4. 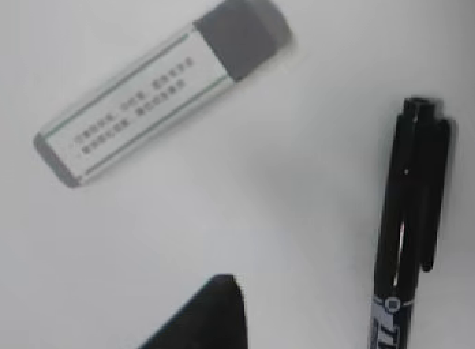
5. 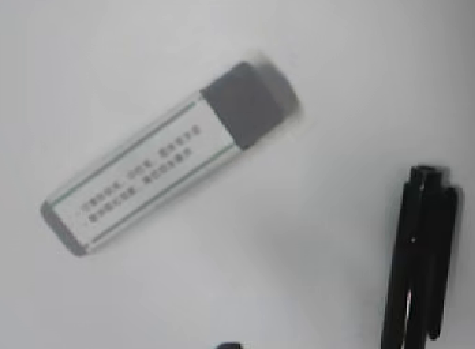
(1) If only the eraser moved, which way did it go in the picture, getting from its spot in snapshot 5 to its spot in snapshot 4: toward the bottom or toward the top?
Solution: toward the top
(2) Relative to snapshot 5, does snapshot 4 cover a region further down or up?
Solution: down
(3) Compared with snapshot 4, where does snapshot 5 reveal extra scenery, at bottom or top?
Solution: top
